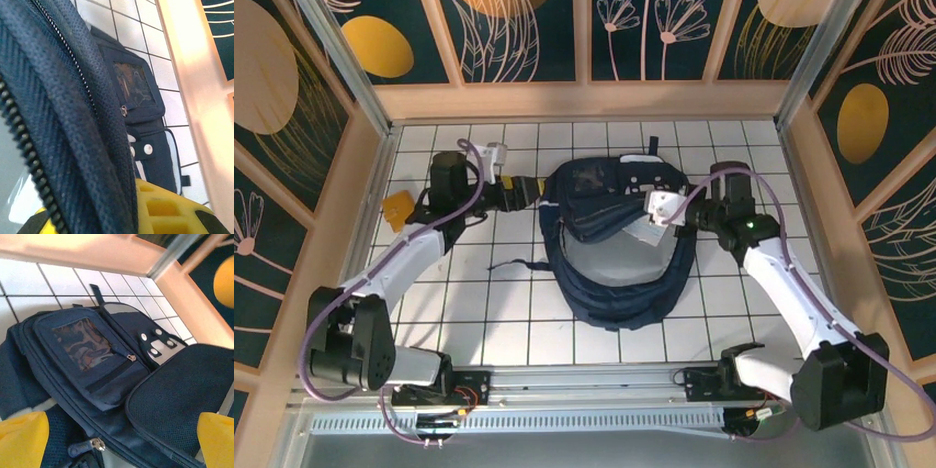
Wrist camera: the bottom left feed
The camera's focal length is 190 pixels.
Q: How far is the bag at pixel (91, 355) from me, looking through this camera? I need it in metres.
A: 0.281 m
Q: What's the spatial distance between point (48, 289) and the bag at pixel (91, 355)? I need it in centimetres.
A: 22.7 cm
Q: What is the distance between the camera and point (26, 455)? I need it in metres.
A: 0.074 m
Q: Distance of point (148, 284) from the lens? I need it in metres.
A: 0.746 m
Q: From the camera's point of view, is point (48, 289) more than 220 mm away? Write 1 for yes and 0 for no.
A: 1
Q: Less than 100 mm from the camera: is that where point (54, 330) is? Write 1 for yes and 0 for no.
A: 0
